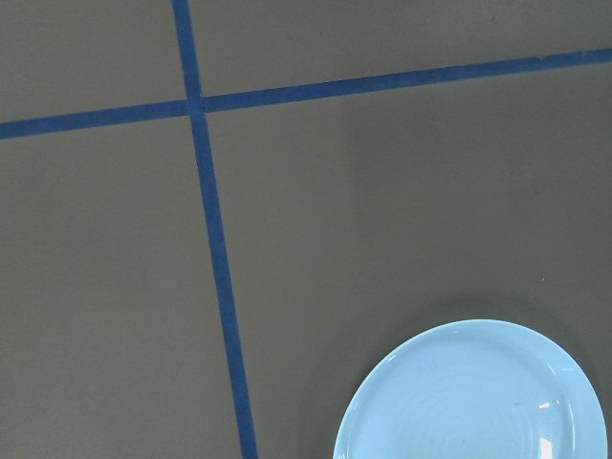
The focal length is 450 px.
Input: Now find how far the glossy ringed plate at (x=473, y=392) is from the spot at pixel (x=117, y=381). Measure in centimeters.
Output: About 23.4 cm.
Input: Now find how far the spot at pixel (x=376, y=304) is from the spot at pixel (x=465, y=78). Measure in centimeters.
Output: About 16.4 cm.
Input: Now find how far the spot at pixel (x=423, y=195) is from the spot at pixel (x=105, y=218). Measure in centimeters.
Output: About 20.5 cm.
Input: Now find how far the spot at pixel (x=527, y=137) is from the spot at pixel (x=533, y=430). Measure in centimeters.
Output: About 20.2 cm.
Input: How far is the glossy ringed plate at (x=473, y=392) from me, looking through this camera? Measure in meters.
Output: About 0.305 m.
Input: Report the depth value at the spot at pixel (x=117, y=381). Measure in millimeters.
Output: About 282 mm.
